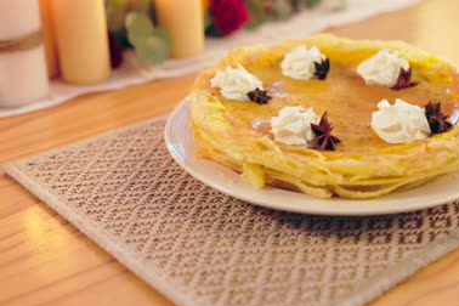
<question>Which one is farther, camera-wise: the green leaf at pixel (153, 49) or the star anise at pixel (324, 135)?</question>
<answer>green leaf</answer>
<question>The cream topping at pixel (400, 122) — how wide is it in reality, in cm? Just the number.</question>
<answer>4.5</answer>
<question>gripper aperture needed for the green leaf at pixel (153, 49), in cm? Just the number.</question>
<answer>3.8</answer>
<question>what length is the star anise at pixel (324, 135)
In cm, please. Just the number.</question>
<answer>2.7</answer>
